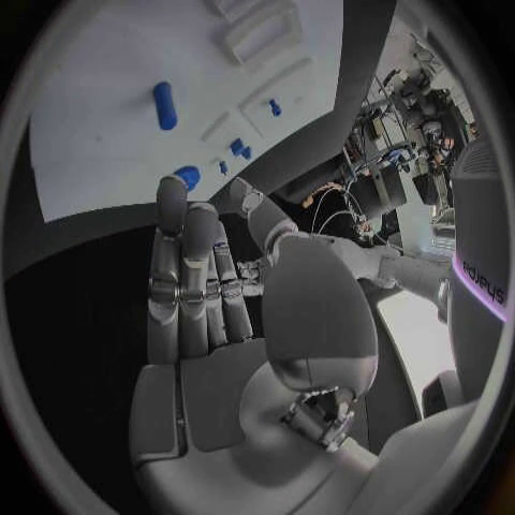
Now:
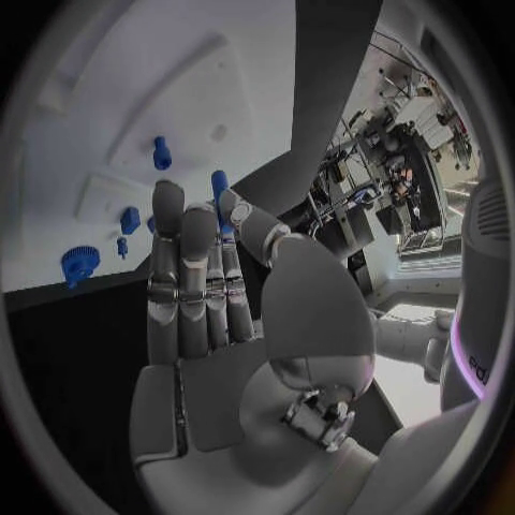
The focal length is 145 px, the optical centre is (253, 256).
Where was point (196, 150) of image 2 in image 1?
[284, 108]
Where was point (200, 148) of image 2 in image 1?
[286, 108]
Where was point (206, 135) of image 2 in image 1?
[291, 101]
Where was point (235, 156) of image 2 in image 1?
[301, 113]
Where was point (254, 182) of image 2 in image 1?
[307, 132]
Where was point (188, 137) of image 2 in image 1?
[283, 101]
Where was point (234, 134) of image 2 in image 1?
[304, 101]
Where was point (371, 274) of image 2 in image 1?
[404, 241]
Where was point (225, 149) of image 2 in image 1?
[298, 109]
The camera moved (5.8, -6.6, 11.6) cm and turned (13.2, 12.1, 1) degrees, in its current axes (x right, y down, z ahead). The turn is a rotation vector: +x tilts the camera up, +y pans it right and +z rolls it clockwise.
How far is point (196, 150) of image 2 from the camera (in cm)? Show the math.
In image 1: (284, 108)
Lens distortion: too large to triangulate
Depth by eye ~ 11.8 cm
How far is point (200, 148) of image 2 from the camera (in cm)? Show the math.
In image 1: (286, 108)
Lens distortion: too large to triangulate
Depth by eye ~ 11.8 cm
